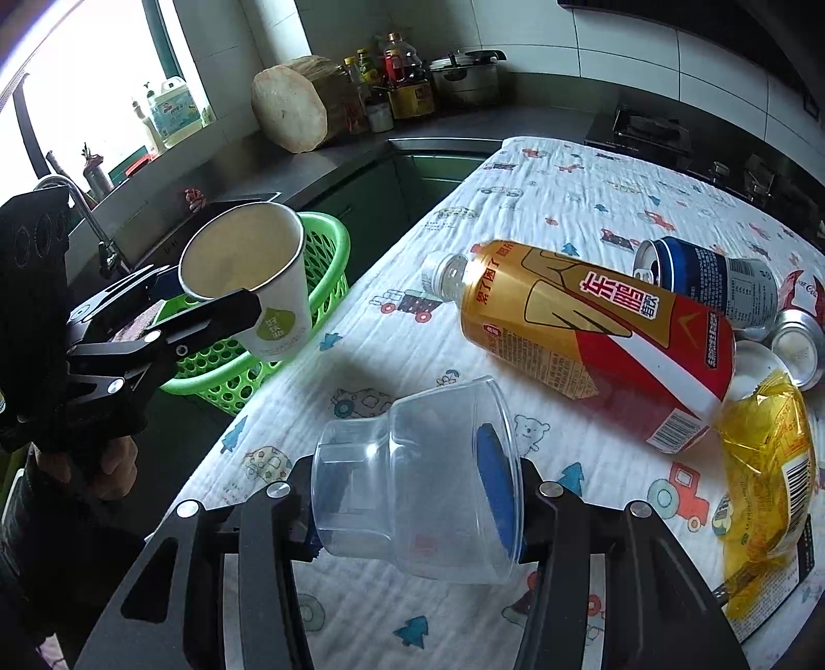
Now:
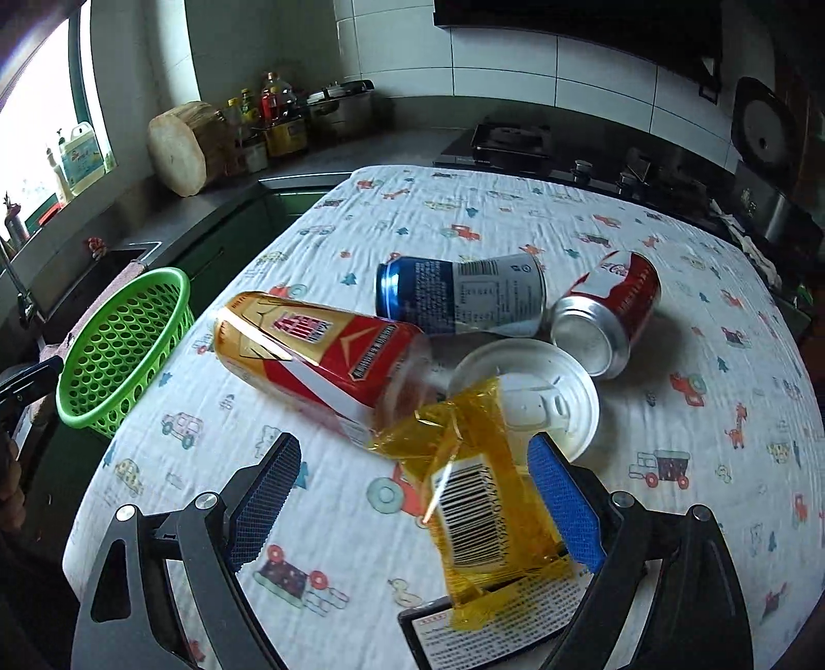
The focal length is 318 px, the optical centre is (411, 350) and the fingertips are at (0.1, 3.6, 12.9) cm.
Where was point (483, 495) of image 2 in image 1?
[805, 487]
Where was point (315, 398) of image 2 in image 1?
[657, 385]
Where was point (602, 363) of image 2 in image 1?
[806, 375]
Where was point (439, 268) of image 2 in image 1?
[715, 258]
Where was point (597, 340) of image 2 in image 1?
[805, 354]
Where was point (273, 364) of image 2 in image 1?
[595, 338]
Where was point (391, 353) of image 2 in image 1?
[725, 343]
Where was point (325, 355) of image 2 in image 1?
[670, 336]
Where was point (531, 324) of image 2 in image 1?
[764, 330]
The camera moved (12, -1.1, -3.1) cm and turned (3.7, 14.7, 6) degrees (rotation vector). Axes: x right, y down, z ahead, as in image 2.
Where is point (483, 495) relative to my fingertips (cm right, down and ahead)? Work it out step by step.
Same point in image 1: (805, 487)
Lens distortion: too large to triangulate
Estimated depth ≈ 10.2 cm
Right of the camera ≈ 2.5 cm
Down from the camera ≈ 5.1 cm
Offset = (right, down, depth) - fingertips = (2.5, 5.1, 10.2) - (0.1, 3.6, 12.9) = (2.4, 1.5, -2.7) cm
Would the fingertips close on that exact spot? maybe
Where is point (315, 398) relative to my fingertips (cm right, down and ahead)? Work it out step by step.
Same point in image 1: (657, 385)
Lens distortion: too large to triangulate
Estimated depth ≈ 15.2 cm
Right of the camera ≈ -4.8 cm
Down from the camera ≈ 2.3 cm
Offset = (right, down, depth) - fingertips = (-4.8, 2.3, 15.2) - (0.1, 3.6, 12.9) = (-4.9, -1.3, 2.3) cm
Would the fingertips close on that exact spot? no
